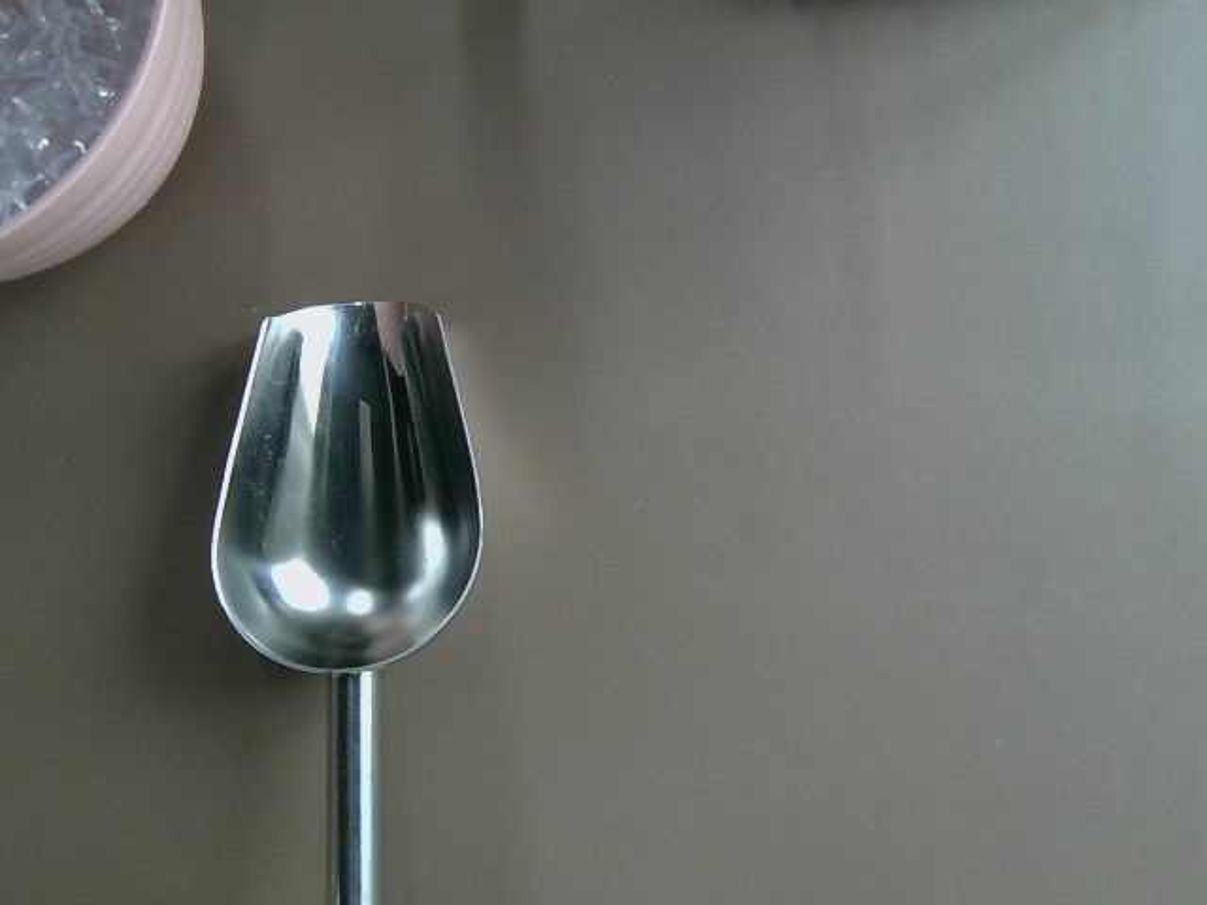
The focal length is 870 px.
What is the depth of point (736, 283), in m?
0.364
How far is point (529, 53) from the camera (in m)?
0.370
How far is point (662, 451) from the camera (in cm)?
35.9
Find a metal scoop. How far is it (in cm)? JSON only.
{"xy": [349, 491], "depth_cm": 34.0}
